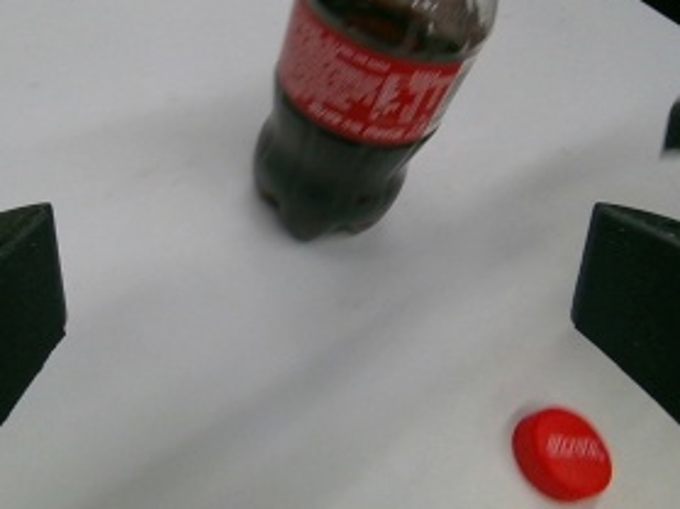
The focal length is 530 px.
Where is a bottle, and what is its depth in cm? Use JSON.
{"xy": [396, 3], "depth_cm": 15.2}
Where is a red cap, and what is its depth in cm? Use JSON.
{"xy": [564, 461], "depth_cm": 18.1}
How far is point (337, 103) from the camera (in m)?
0.17
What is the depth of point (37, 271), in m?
0.08
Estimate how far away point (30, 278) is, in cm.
8.1
